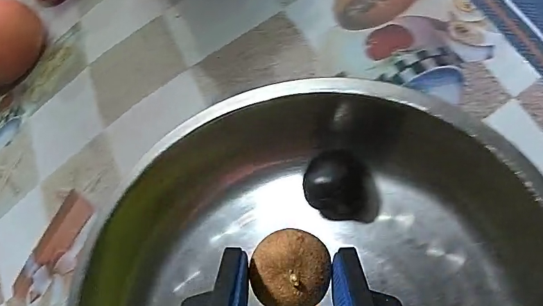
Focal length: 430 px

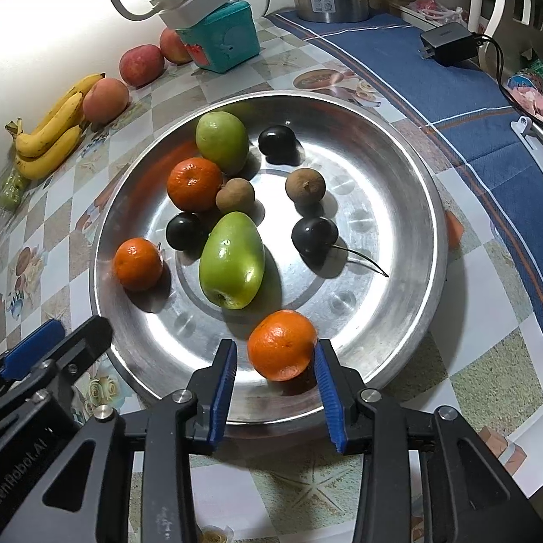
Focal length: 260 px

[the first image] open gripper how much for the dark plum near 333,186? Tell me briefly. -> It measures about 2.7 cm.
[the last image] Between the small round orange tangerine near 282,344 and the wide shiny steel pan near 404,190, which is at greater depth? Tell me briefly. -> The wide shiny steel pan is farther.
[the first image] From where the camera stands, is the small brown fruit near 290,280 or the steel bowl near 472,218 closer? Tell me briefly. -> The small brown fruit is closer to the camera.
